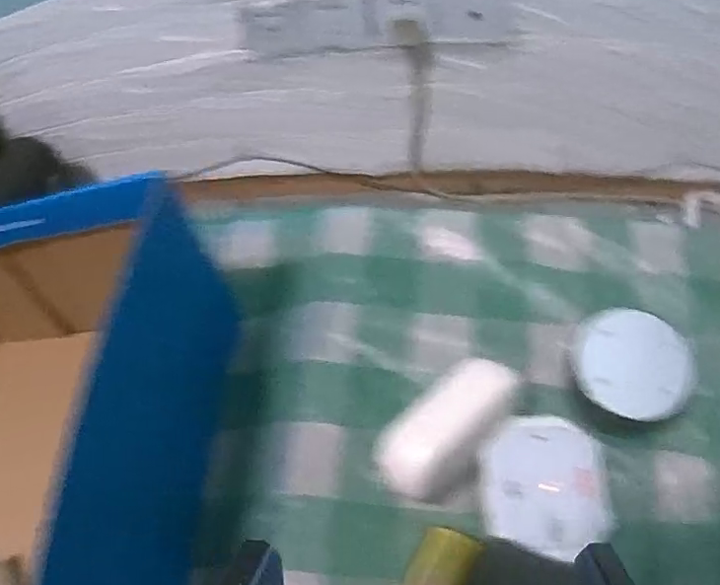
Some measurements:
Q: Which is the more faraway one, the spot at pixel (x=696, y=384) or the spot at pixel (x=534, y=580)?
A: the spot at pixel (x=696, y=384)
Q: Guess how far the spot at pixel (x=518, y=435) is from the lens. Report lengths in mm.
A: 253 mm
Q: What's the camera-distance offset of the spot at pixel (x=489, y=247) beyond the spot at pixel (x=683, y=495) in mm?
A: 103 mm
